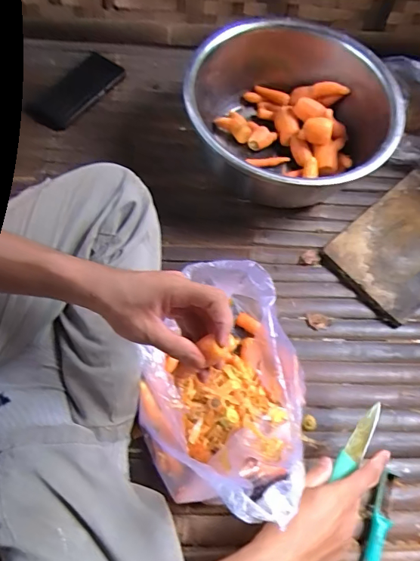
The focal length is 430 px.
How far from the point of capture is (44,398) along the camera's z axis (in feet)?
1.508

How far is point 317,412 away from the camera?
1.844ft

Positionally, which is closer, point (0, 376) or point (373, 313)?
point (0, 376)

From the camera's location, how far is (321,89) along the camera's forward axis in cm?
71.0

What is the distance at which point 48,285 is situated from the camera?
0.393m

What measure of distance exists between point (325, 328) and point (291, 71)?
1.630 feet

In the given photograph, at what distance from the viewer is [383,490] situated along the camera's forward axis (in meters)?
0.523

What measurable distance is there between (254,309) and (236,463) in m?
0.245

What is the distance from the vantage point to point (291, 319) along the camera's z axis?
61.7cm

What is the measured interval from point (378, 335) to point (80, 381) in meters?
0.411

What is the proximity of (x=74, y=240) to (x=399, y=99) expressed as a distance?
48.0cm

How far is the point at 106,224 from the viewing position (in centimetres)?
49.8

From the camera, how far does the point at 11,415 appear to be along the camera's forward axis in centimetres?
44.1

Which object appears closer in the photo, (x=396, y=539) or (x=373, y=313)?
(x=396, y=539)

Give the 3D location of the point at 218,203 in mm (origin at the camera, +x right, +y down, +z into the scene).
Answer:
(14, -124, 693)

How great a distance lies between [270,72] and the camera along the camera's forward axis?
2.724ft

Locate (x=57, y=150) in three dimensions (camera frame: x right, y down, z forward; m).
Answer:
(-0.247, -0.210, 0.703)

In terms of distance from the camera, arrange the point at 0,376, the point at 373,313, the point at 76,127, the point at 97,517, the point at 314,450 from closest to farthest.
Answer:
the point at 97,517 < the point at 0,376 < the point at 314,450 < the point at 373,313 < the point at 76,127

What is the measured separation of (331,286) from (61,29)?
0.657 metres

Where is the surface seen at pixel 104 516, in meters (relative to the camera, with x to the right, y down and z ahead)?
(-0.097, 0.216, 0.398)

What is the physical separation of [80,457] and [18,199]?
30.0cm

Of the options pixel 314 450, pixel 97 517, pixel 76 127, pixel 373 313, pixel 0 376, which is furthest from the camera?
pixel 76 127

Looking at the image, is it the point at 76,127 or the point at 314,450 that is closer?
the point at 314,450
